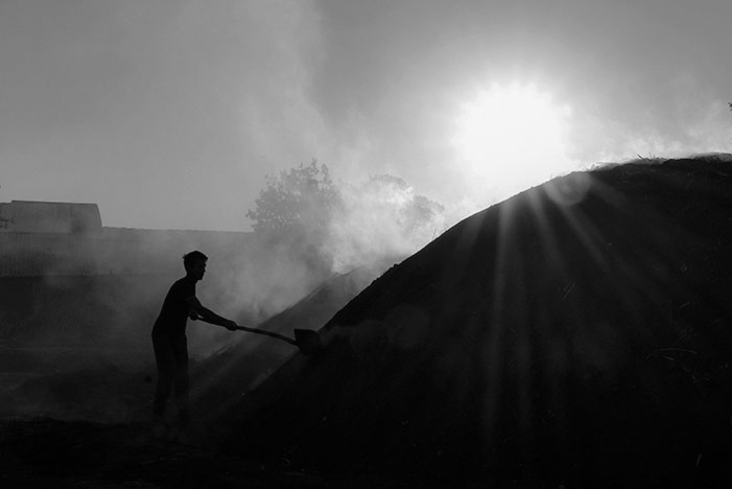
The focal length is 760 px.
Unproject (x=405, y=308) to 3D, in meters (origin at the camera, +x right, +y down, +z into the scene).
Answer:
(0.45, 0.72, 8.58)

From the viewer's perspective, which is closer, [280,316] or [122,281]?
[280,316]

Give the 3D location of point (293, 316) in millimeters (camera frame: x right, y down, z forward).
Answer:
(-1420, 1413, 15046)

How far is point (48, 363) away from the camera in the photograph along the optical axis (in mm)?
19911

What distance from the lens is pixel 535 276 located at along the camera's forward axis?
25.7 ft

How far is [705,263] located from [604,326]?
3.84 feet

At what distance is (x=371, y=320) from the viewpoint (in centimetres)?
886

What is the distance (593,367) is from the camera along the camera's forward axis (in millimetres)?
6521

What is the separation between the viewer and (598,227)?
7997mm

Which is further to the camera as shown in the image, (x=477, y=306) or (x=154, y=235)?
(x=154, y=235)

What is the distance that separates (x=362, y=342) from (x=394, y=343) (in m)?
0.51

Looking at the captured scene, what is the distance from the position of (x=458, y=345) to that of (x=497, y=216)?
219cm

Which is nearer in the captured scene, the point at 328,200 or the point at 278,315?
the point at 278,315

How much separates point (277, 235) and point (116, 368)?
22.7 meters

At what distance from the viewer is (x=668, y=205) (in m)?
7.92

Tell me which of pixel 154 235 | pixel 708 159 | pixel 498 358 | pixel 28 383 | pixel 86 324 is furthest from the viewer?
pixel 154 235

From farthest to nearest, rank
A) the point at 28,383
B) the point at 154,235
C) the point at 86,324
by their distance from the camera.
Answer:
the point at 154,235
the point at 86,324
the point at 28,383

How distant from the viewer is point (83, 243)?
38752 millimetres

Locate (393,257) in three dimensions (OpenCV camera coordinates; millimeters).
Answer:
(570, 276, 15980)

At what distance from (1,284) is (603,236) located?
29.7 metres

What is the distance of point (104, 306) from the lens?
30.6 meters

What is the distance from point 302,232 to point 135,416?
66.2 ft

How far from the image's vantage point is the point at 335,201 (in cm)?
4234
